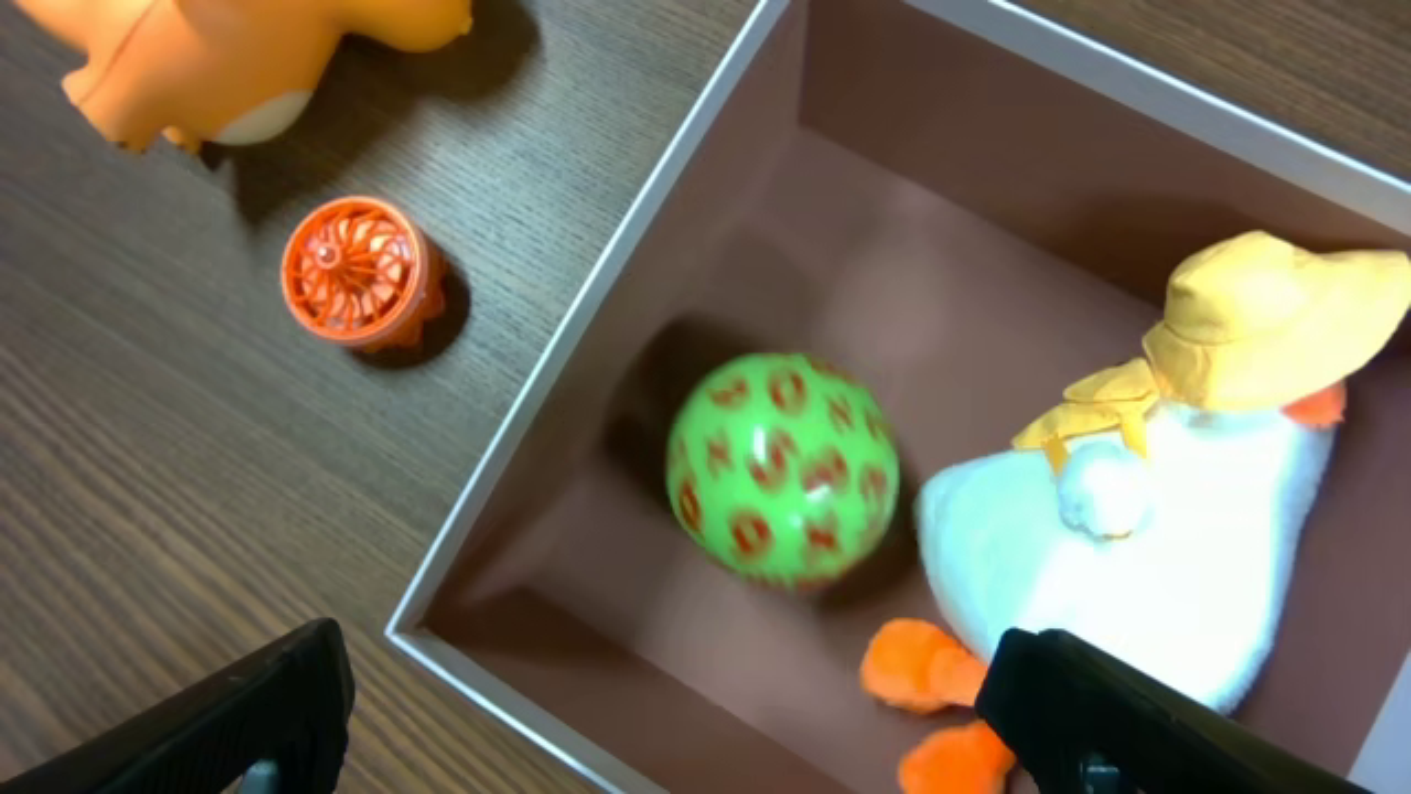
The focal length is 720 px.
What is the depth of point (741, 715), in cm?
23.0
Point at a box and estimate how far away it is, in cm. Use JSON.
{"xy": [938, 188], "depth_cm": 24.6}
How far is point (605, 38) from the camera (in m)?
0.270
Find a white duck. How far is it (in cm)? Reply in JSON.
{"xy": [1110, 532], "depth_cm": 16.0}
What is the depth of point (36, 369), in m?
0.268
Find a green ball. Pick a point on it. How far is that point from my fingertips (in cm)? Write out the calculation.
Where the fingertips would meet: at (697, 657), depth ≈ 9.5 cm
Green ball: at (781, 453), depth ≈ 17.7 cm
Ahead = object depth - fingertip depth = 17.7 - 9.5 = 8.2 cm
Right of the fingertips ≈ 2.1 cm
Down from the fingertips ≈ -2.0 cm
Straight-line distance = sqrt(ahead^2 + right^2 + down^2) = sqrt(8.2^2 + 2.1^2 + (-2.0)^2) = 8.7 cm
